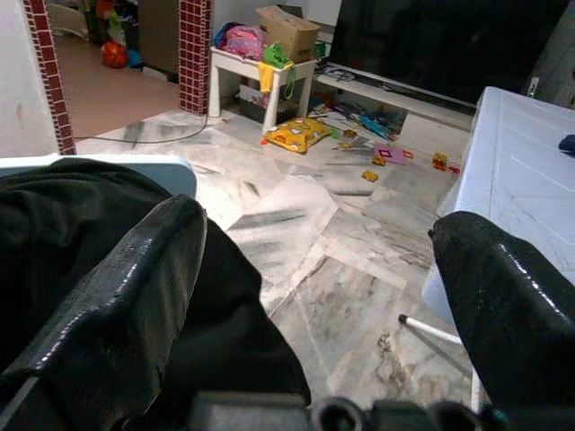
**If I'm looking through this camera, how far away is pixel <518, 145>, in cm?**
53.6 centimetres

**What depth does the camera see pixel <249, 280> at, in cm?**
42.4 centimetres

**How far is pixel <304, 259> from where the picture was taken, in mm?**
1346 millimetres

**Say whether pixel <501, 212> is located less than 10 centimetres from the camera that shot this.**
Nope

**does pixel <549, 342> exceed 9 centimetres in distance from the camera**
Nope

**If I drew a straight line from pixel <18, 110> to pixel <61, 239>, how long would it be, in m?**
1.294 metres

